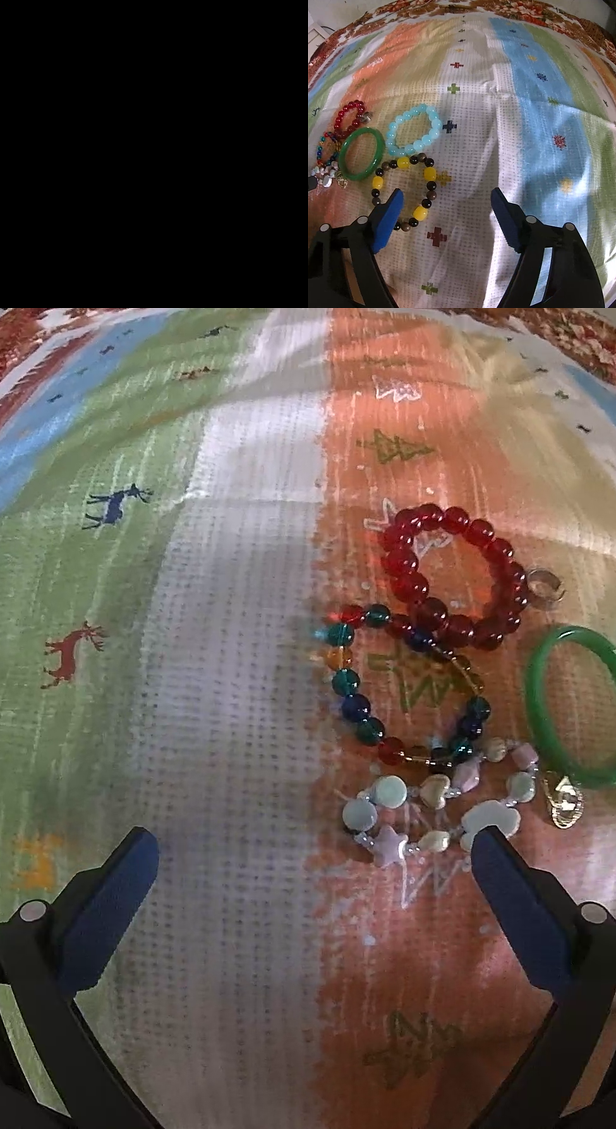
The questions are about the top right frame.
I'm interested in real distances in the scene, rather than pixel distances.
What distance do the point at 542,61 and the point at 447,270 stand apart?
35.5 centimetres

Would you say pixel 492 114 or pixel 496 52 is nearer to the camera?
pixel 492 114

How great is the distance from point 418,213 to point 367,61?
35.9 centimetres

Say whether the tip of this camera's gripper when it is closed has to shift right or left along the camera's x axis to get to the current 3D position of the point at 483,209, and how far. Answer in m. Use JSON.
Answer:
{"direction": "right", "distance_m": 0.030}

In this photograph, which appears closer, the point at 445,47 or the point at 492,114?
the point at 492,114

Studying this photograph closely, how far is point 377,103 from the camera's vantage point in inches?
7.22

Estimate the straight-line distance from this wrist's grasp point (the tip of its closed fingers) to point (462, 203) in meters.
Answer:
0.014

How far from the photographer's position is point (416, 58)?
0.223 m

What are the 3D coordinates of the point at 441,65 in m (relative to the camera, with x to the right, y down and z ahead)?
(-0.029, -0.142, 0.202)

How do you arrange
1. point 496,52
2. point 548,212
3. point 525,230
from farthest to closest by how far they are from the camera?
point 496,52, point 548,212, point 525,230

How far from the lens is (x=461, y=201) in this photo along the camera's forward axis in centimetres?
13.1

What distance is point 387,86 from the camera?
0.196 m

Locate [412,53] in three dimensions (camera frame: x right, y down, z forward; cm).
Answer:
(-9.6, -20.9, 23.5)

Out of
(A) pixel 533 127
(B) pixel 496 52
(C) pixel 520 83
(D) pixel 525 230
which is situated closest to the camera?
(D) pixel 525 230

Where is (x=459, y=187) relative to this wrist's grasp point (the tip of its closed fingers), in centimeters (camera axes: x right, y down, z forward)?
(0.8, -0.5, 0.8)

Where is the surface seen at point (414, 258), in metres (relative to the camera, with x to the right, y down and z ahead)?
(-0.044, 0.101, 0.109)

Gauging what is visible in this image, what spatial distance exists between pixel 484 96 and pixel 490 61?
0.270 feet

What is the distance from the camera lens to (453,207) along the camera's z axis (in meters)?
0.129

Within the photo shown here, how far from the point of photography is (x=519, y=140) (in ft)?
0.499

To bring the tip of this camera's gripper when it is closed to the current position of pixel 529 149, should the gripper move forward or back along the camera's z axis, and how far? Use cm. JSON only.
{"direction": "forward", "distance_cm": 2.0}

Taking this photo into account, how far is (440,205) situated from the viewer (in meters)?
0.131

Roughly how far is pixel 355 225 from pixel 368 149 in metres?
0.121

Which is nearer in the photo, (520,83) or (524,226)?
(524,226)

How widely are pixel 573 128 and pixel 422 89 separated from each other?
8.63 inches

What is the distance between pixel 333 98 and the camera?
20.7 cm

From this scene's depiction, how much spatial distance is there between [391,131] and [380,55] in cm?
24.9

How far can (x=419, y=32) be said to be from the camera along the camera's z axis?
0.915 feet
